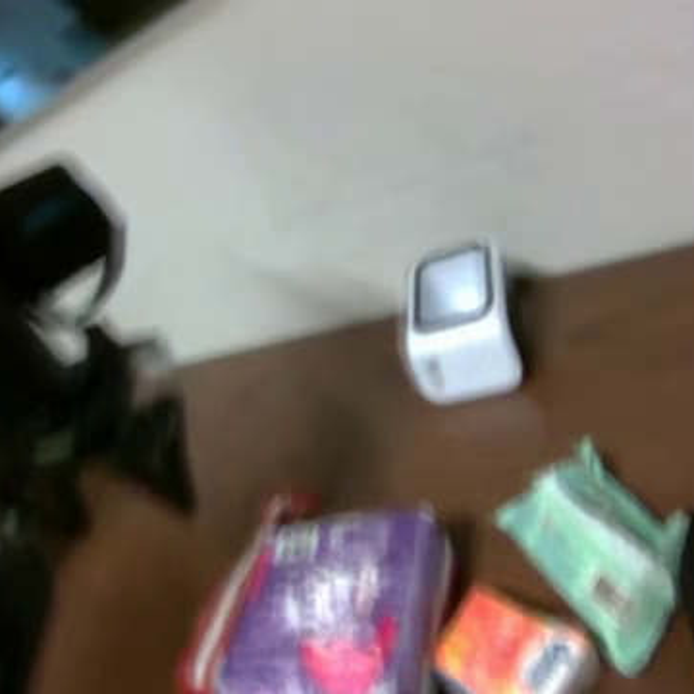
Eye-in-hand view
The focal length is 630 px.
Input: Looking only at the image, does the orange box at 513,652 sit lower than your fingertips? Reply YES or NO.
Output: YES
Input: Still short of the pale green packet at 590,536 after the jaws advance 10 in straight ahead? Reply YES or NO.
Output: NO
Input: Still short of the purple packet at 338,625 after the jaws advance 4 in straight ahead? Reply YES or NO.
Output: YES
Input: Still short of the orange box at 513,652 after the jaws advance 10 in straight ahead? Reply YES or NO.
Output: NO
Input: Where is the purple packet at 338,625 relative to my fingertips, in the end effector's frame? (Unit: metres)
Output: 0.006 m to the left, then 0.210 m down, then 0.174 m forward
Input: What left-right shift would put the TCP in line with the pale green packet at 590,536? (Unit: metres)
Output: 0.129 m to the right
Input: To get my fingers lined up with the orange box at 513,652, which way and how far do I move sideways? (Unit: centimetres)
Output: 8.2 cm to the right
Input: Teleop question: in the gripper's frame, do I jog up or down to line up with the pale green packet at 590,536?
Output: down
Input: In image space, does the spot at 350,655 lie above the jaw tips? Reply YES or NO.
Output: NO
